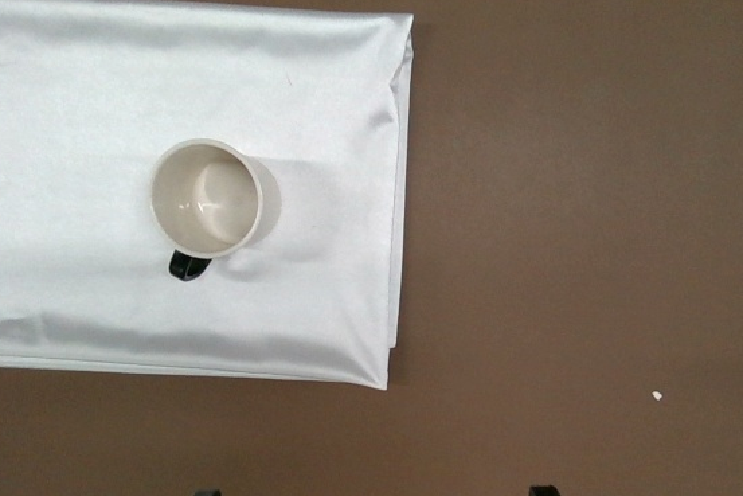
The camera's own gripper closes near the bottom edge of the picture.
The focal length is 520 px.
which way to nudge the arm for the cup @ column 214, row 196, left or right Left
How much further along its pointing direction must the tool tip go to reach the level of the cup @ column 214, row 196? 352 mm
